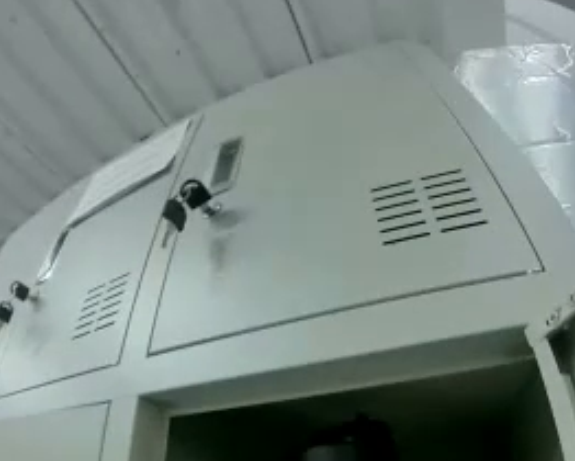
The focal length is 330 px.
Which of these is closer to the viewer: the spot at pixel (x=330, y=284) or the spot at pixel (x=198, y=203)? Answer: spot at pixel (x=330, y=284)
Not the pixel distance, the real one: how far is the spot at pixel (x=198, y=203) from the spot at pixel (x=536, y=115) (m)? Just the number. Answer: 0.430
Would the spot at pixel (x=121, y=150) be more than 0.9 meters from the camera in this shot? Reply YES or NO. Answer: YES.
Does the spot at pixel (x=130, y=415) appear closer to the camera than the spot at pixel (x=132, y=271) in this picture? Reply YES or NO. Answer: YES.
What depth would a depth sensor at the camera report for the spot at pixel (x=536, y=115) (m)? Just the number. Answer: 0.393
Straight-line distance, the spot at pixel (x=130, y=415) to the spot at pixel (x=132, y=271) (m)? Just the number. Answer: 0.154
